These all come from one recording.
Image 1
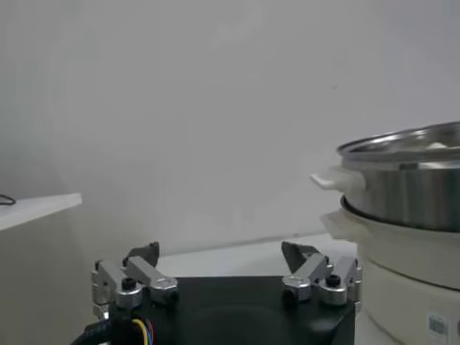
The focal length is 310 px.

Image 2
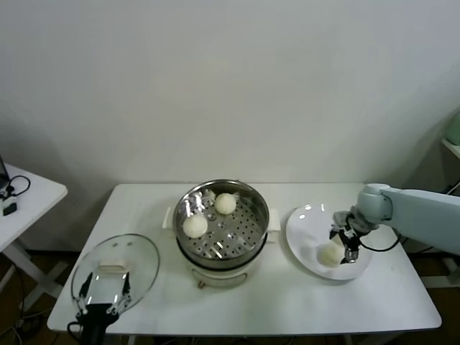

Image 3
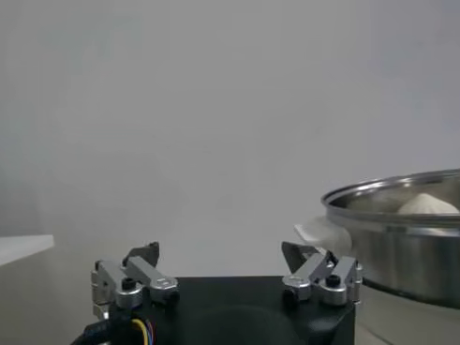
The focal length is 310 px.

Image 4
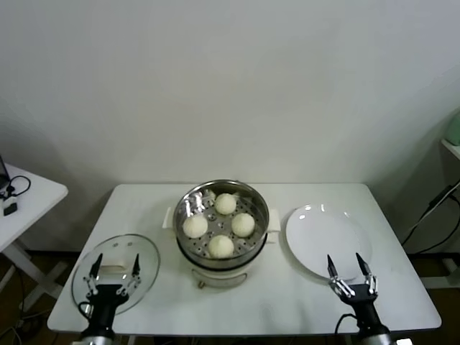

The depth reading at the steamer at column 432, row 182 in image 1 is 11 in.
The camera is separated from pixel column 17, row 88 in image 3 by 27 in.
